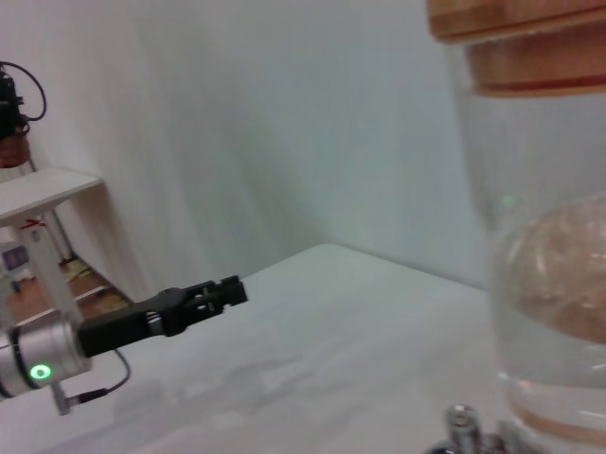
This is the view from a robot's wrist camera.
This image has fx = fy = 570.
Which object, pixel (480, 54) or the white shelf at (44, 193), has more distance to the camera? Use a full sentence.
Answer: Given pixel (480, 54) and the white shelf at (44, 193), the farther one from the lens is the white shelf at (44, 193).
